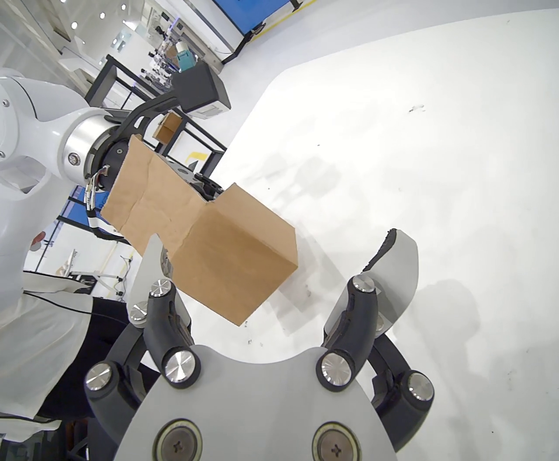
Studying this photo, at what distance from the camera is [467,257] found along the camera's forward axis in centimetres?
13.6

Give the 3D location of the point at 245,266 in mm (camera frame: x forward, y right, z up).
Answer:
(157, -18, -33)

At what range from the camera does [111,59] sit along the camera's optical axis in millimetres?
858

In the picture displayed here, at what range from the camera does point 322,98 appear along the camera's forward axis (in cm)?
33.0

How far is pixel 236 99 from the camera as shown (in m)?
2.45

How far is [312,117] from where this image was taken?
32.9 centimetres

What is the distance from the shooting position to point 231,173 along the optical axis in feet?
1.46

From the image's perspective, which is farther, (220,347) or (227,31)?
(227,31)

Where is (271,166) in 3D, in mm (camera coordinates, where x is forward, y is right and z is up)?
(352, 4, 94)

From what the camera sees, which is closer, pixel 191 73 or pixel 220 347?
pixel 191 73

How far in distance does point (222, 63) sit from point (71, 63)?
9.885ft

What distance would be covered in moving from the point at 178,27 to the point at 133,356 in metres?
4.65

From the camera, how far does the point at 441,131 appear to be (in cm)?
18.1

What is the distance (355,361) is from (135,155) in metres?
0.18

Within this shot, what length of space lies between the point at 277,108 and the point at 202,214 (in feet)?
1.18

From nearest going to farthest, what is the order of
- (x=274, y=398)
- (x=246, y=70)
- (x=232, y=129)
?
(x=274, y=398)
(x=232, y=129)
(x=246, y=70)

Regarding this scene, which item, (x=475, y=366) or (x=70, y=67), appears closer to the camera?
(x=475, y=366)

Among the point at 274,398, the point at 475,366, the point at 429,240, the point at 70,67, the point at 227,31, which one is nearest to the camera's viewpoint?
the point at 274,398

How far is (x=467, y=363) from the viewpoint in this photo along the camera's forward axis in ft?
0.38

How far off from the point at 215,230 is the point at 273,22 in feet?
12.79

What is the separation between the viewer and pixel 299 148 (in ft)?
1.05

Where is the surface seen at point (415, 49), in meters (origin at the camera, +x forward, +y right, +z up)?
(0.236, 0.182, 0.213)

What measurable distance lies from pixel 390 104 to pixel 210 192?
232 mm
